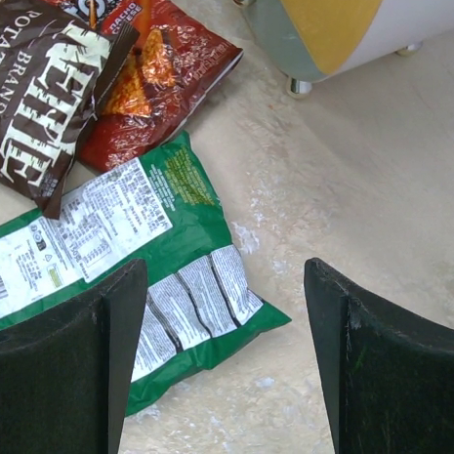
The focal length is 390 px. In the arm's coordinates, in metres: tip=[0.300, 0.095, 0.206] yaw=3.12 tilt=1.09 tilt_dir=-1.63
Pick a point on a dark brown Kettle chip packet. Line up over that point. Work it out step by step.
Dark brown Kettle chip packet: at (12, 78)
Spot straight below the gripper: (214, 282)
Gap right in the image ~ -0.165 m
Gap up in the image ~ 0.161 m
Image right, in the arm's axes = (cos(yaw), sin(yaw)) = (cos(3.12), sin(3.12)) = (-1.000, 0.022)
Image up, in the arm's axes = (-sin(yaw), cos(yaw)) = (-0.022, -1.000)
Move = gap right * image right + gap up * image up = -0.165 * (-1.000, 0.022) + 0.161 * (-0.022, -1.000) = (0.161, -0.165) m
Goal = tip + move = (0.300, 0.095) + (0.161, -0.165) = (0.461, -0.070) m
Length of the move = sqrt(0.161**2 + (-0.165)**2) = 0.231 m
Lined up to begin with (within 0.02 m)? 0.231 >= 0.02, so no
